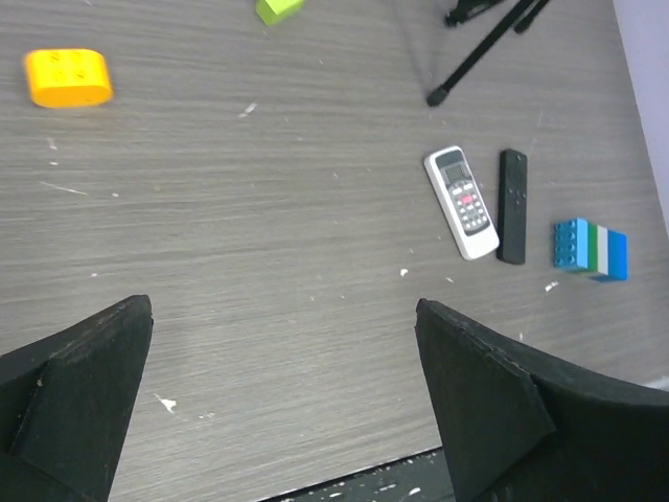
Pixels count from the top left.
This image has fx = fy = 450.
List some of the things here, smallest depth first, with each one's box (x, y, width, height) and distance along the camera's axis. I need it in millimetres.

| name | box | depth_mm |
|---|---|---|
| yellow block | [24, 48, 89, 60] | 362 |
| white remote control | [424, 146, 75, 114] | 532 |
| green block | [587, 223, 12, 49] | 583 |
| blue toy block | [555, 218, 34, 54] | 583 |
| blue toy block | [596, 230, 32, 52] | 601 |

